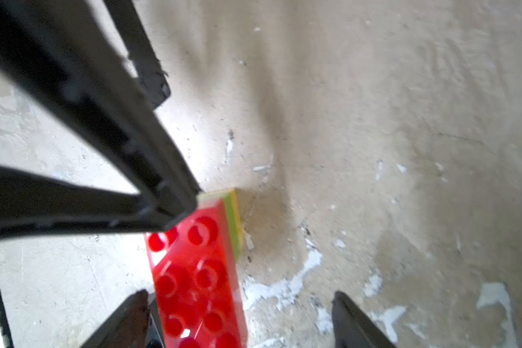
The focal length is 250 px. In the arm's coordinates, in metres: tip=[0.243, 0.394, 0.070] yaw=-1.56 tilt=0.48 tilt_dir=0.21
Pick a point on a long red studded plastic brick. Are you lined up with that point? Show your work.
Long red studded plastic brick: pixel (191, 256)
Going straight down, the gripper lands at: (237, 303)
Error right in the image ≈ -0.018 m
Error up in the image ≈ 0.017 m
Image right, in the arm's axes = (cos(yaw), sin(yaw)) = (cos(-1.56), sin(-1.56)) = (0.011, -1.000)
Image up, in the arm's axes = (-sin(yaw), cos(yaw)) = (1.000, 0.011)
Move = error right × image right + error up × image up = -0.018 × (0.011, -1.000) + 0.017 × (1.000, 0.011) = (0.017, 0.018) m
New position = tip + move = (0.243, 0.394) + (0.017, 0.018) = (0.260, 0.412) m
Length of the move = √(0.017² + 0.018²) = 0.025 m
Lined up (within 0.02 m)? 0.025 ≥ 0.02, so no
